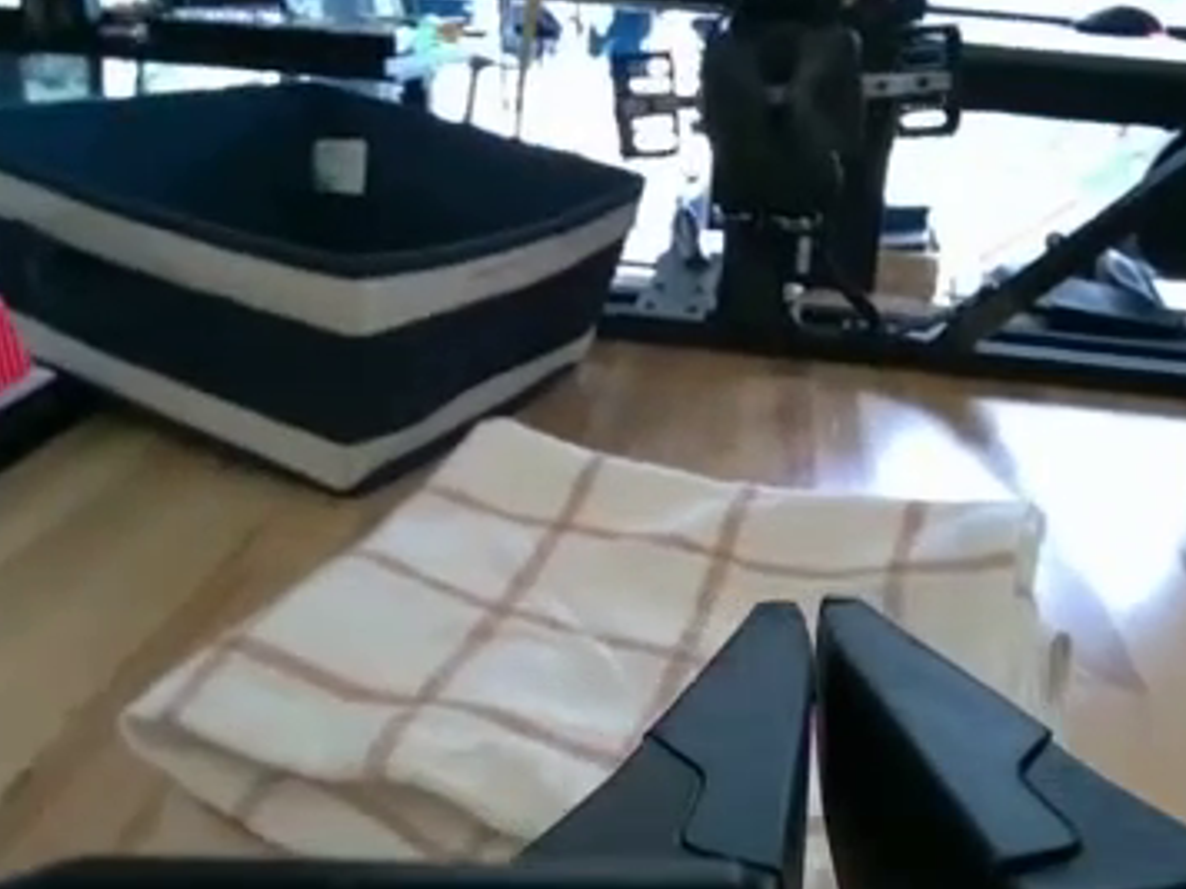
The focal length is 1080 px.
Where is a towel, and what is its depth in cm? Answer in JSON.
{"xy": [444, 687], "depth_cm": 32.6}
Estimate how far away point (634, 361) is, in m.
0.751
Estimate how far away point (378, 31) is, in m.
2.199
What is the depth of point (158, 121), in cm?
66.3
